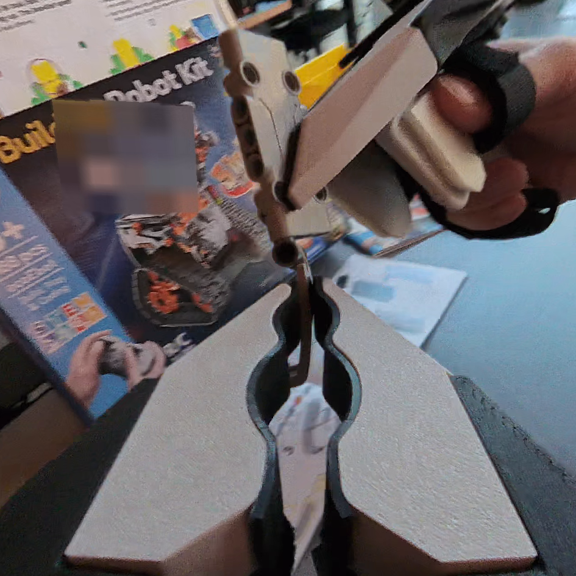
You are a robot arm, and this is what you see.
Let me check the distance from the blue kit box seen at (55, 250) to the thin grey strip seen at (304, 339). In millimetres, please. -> 303 mm.
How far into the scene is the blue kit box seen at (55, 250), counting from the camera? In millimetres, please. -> 377 mm.
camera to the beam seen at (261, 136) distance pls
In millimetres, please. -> 135 mm.
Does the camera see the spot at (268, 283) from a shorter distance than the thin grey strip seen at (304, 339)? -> No.
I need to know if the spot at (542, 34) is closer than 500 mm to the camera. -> No.
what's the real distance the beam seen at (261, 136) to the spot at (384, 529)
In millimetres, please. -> 104 mm.
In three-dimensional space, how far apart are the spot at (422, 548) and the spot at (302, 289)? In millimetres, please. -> 76 mm.
